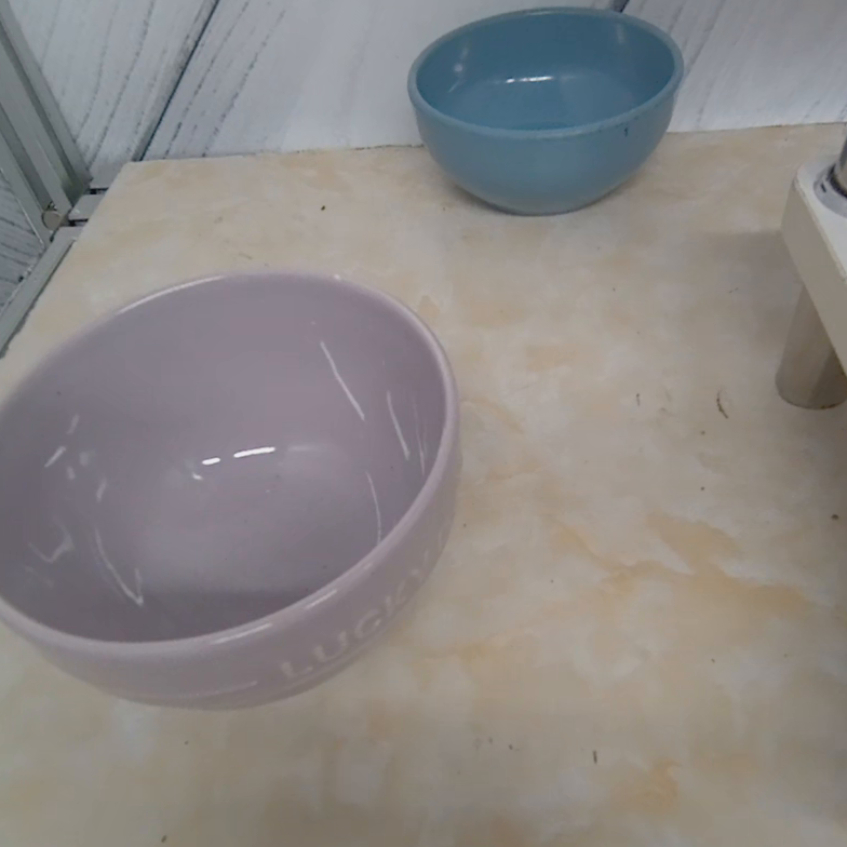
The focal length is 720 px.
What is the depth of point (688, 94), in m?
0.363
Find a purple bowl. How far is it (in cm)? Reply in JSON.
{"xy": [203, 515], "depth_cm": 20.7}
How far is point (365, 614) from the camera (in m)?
0.146
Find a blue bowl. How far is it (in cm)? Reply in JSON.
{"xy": [541, 92], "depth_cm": 35.4}
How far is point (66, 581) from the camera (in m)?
0.175
